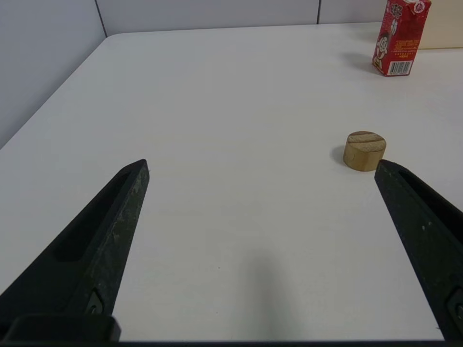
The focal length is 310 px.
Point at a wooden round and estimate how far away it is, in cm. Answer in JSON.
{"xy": [364, 151], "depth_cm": 25.2}
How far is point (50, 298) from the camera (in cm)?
6.4
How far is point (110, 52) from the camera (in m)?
0.510
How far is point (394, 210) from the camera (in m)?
0.109
